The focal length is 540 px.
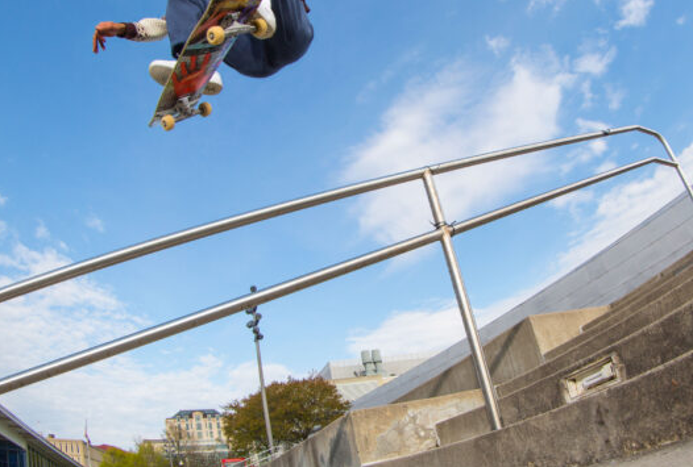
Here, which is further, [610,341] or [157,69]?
[157,69]

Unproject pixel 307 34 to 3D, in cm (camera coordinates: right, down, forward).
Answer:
(-31, -175, 479)

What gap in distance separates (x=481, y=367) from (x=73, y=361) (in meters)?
1.53

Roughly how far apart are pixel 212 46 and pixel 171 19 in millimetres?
363

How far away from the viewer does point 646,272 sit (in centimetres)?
1587

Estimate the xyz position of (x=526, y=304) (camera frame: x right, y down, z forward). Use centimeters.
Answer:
(691, 270, 1981)

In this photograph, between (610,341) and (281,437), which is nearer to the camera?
(610,341)

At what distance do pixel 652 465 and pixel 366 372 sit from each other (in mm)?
35431

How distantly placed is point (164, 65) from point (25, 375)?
3.61 m

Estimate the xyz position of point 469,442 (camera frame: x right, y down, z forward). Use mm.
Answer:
(481, 801, 2025)

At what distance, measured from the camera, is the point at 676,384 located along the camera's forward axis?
1.26 m

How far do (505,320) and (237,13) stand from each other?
17378 mm

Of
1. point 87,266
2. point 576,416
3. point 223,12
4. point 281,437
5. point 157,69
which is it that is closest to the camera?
point 576,416

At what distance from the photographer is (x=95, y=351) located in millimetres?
2038

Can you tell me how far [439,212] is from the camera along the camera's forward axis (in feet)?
8.04

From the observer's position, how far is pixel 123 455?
71459 mm

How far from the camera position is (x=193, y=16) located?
4498 mm

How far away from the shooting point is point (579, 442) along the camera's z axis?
4.96 ft

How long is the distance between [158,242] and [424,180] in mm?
1175

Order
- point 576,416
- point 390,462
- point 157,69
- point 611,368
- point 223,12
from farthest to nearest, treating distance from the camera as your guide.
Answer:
1. point 157,69
2. point 223,12
3. point 390,462
4. point 611,368
5. point 576,416

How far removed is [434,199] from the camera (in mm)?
2478

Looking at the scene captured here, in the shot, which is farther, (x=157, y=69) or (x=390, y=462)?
(x=157, y=69)

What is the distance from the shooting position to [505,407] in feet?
8.36
